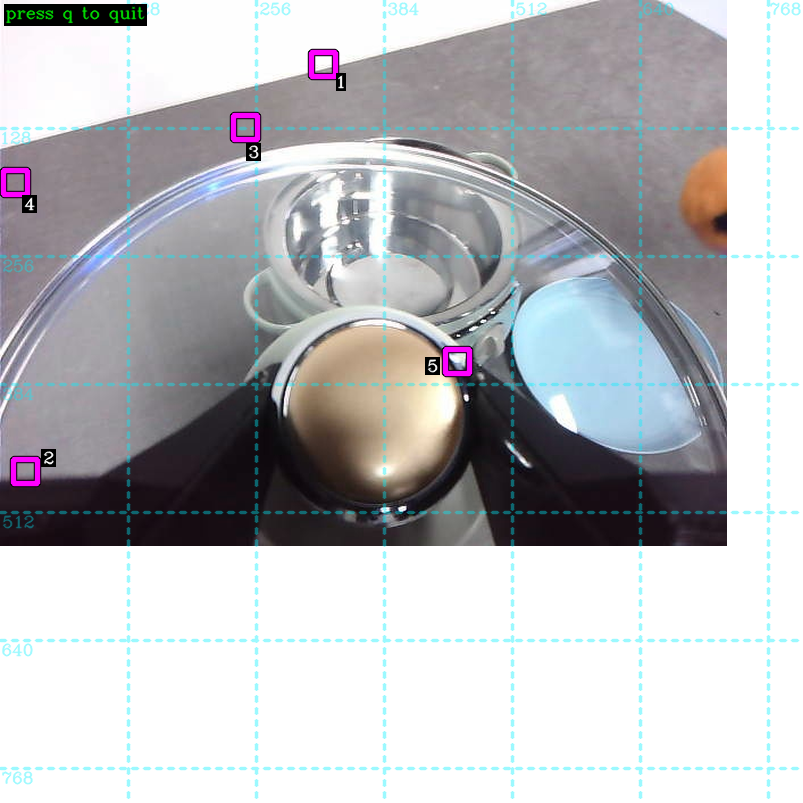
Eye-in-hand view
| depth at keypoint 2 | 46 centimeters |
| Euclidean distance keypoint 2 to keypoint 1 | 72 centimeters |
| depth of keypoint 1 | 89 centimeters |
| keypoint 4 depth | 70 centimeters |
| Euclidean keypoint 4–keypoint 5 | 78 centimeters |
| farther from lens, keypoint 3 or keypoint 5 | Keypoint 3 |
